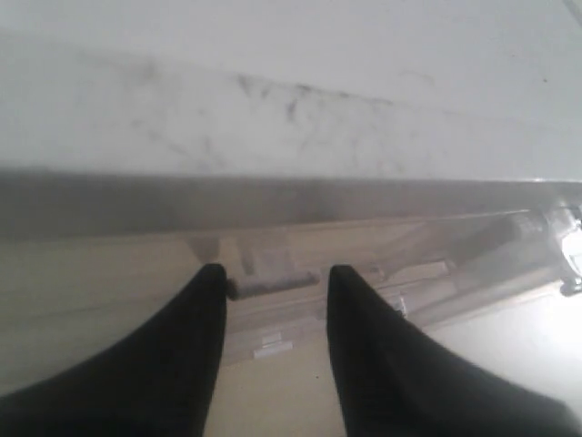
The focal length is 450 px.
1. I want to know how far the point at (266,148) is from the camera. (Unit: cm)
Roughly 7 centimeters.
2. Does the point at (364,196) lie farther from the camera than the point at (399,412)?
yep
3. The point at (85,406) nearer to the lens than the point at (260,208)?
yep
4. What distance is the point at (263,151) from the camera at in cm?
7 centimeters, roughly.
5. How far back from the lens is the point at (225,214) in cm?
About 7 centimeters from the camera.
